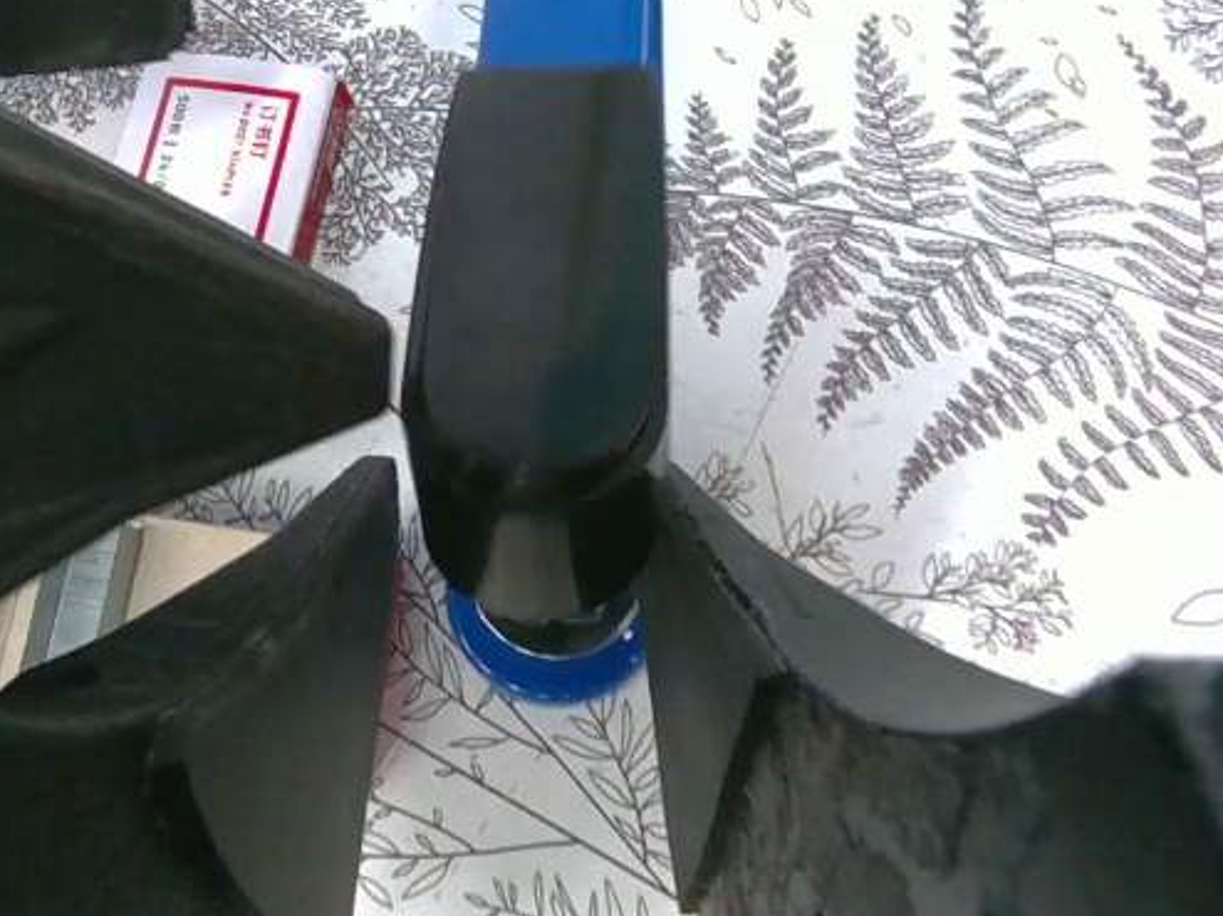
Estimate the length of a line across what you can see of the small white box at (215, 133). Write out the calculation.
Physical size ≈ 4.1 cm
Edges: (131, 105), (333, 173)
Apparent size = √((333 - 131)² + (173 - 105)²) = 213 px
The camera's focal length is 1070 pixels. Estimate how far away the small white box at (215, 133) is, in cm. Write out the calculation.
Depth = focal length × physical size / apparent size = 1070 × 4.1 / 213 = 20.6 cm
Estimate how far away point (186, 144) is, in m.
0.20
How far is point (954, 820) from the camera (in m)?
0.05
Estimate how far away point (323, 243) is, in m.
0.20
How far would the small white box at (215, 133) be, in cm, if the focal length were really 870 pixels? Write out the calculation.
Depth = focal length × physical size / apparent size = 870 × 4.1 / 213 = 16.7 cm
